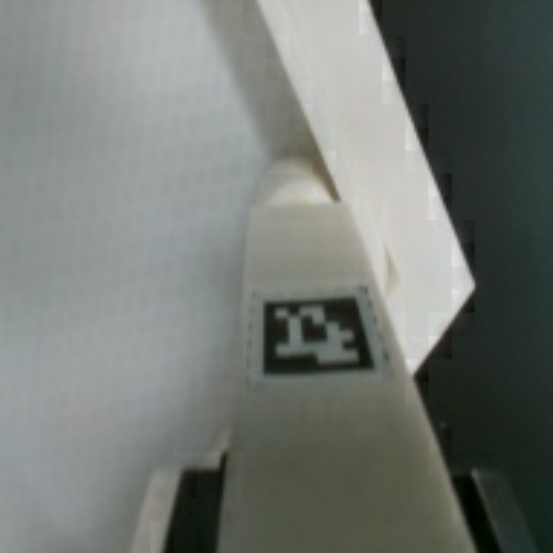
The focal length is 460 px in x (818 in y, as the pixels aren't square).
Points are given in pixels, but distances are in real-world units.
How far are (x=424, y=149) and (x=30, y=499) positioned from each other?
0.18 m

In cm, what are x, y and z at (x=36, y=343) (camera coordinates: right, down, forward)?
(-9.3, 1.4, 18.2)

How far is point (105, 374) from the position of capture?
186mm

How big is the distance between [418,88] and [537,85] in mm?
49

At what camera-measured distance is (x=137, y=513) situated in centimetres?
19.8

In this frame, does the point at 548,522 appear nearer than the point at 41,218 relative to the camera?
No

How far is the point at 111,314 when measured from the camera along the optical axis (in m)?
0.18

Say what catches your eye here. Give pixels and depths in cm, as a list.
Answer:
- black desk (531, 117): 18.3 cm

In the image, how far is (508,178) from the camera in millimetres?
187

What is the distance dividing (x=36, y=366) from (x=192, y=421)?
0.200 feet

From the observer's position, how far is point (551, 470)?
0.706 ft

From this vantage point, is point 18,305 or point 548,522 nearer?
point 18,305

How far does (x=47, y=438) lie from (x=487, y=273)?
0.612ft

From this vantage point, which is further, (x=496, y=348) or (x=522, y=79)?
(x=496, y=348)

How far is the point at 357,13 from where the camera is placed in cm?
14.3

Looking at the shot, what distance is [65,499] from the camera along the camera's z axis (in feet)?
0.64

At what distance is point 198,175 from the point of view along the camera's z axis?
0.573 feet

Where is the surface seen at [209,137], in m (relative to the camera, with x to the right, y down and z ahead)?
(-0.025, -0.029, 0.172)
